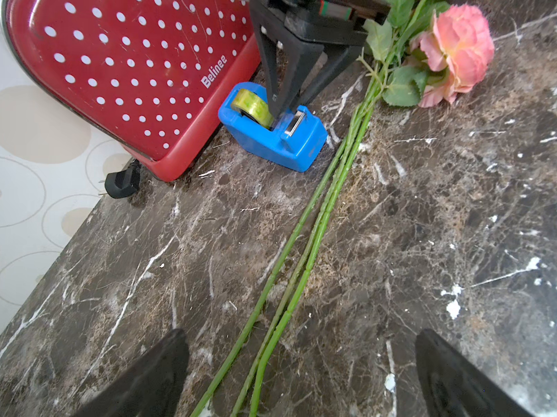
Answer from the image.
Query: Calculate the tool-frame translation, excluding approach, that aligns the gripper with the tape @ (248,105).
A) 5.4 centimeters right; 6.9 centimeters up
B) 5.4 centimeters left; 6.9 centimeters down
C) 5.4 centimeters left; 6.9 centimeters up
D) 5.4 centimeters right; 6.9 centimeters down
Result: C
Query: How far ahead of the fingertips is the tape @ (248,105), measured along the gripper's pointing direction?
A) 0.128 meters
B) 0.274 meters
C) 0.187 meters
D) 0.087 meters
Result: C
